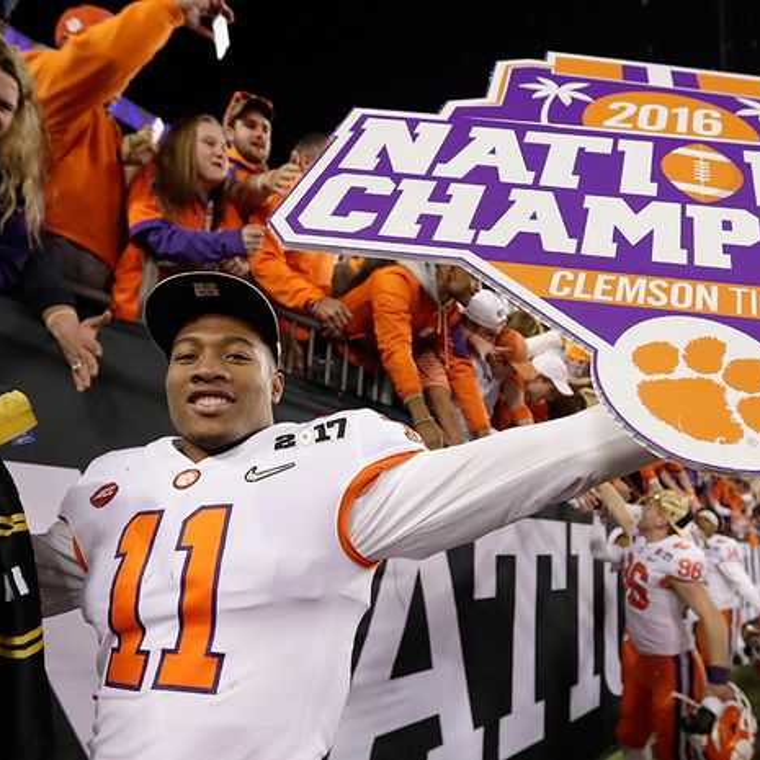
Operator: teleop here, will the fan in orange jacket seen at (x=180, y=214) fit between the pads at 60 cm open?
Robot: yes
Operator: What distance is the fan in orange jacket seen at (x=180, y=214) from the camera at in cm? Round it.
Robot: 250 cm
